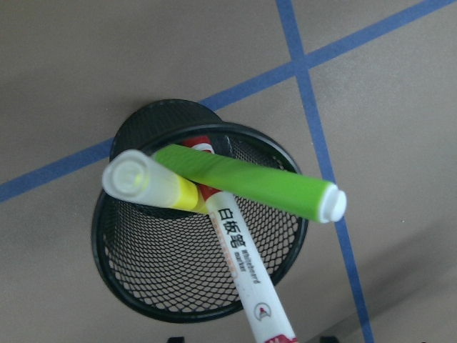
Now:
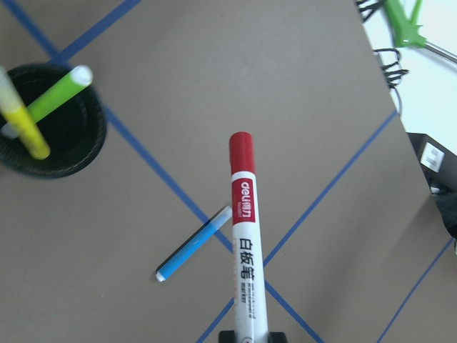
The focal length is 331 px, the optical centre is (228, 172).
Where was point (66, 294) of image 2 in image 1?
out of view
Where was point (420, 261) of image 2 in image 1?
out of view
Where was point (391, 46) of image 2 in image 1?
out of view
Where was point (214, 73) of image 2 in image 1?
[428, 144]
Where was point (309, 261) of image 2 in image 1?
out of view
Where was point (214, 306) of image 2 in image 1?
out of view
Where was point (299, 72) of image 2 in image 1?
out of view
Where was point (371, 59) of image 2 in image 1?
out of view
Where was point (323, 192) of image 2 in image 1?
out of view
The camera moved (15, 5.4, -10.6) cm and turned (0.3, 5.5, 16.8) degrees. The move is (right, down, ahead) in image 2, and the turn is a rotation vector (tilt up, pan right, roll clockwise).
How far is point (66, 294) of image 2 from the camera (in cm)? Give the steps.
Same point in image 1: out of view, so can't triangulate
Depth by eye: about 38.5 cm
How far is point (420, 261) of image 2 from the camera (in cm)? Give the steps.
Same point in image 1: out of view, so can't triangulate
Depth by eye: about 70.9 cm
